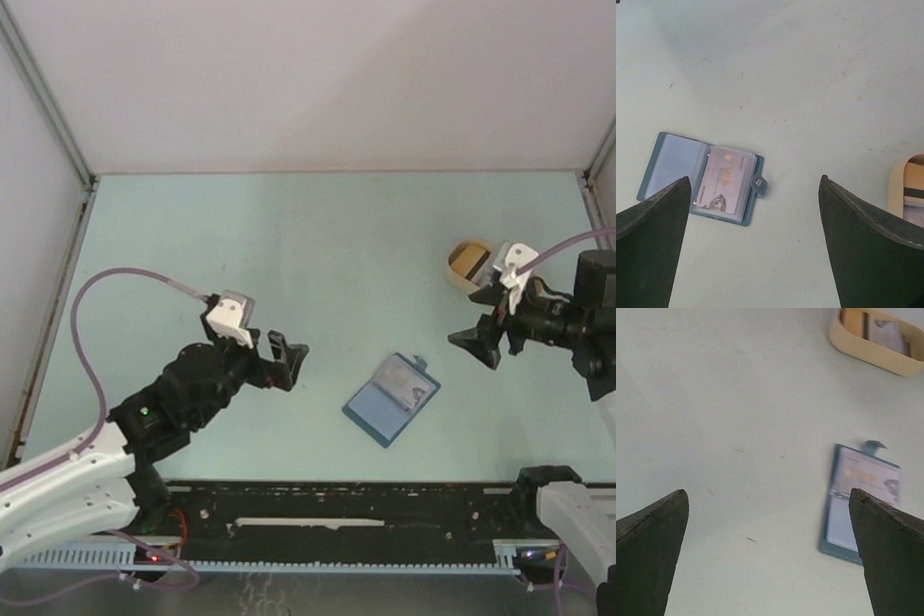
**Question:** How far are the pincers' tips from the tan oval tray near 895,175?
**Answer:** Measured from the fingertips, the tan oval tray near 895,175 is 318 millimeters away.

